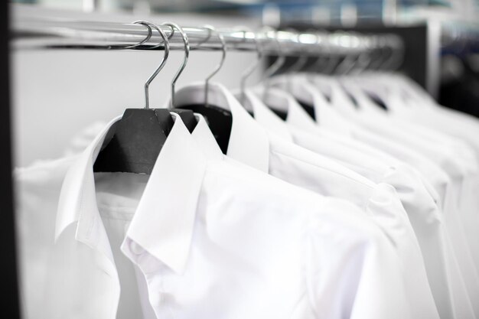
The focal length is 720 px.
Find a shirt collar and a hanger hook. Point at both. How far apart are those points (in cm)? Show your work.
Shirt collar: pixel (152, 207), depth ≈ 75.3 cm
Hanger hook: pixel (161, 63), depth ≈ 81.0 cm
Gap across the image ≈ 15.8 cm
Depth gap = 81.0 − 75.3 = 5.7 cm
Distance = √(gap across the image² + depth gap²) = √(15.8² + 5.7²) = 16.8 cm
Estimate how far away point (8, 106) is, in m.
0.543
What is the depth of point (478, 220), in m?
1.007
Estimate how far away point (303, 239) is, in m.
0.732
